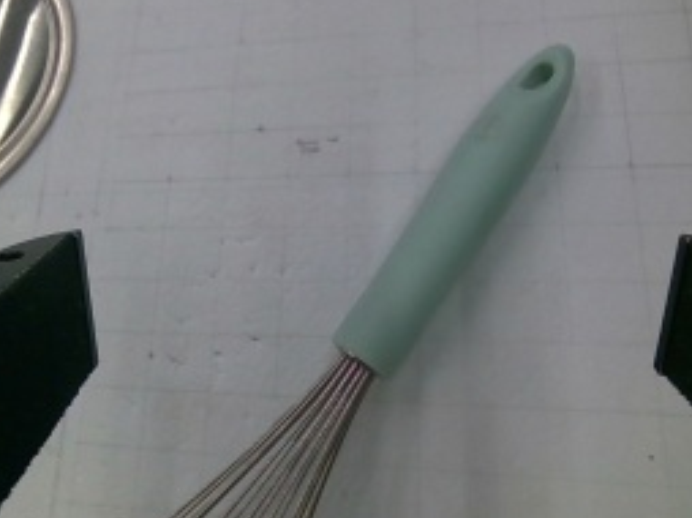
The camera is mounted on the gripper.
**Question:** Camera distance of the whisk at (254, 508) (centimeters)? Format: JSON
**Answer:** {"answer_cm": 19.0}

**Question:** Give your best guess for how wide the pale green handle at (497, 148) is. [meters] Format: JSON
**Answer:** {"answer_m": 0.022}

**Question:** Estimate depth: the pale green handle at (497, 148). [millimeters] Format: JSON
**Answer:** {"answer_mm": 186}

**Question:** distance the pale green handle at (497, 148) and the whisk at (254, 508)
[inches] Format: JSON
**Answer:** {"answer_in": 5.4}

